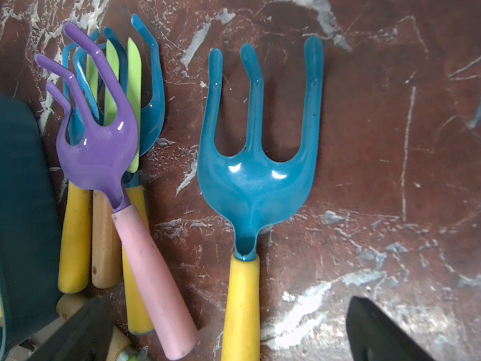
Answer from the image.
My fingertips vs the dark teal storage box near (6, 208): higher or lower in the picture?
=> In the picture, the fingertips appear lower than the dark teal storage box near (6, 208).
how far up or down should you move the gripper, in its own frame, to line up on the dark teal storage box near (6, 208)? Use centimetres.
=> The gripper should go 6.3 centimetres down.
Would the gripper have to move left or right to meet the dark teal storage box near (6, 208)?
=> My answer: left.
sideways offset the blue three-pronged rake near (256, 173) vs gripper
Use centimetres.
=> Probably 1.6 centimetres right.
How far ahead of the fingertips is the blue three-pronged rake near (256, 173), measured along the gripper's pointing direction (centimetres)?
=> It's 8.0 centimetres.
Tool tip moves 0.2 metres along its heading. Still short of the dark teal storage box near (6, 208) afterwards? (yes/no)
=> No
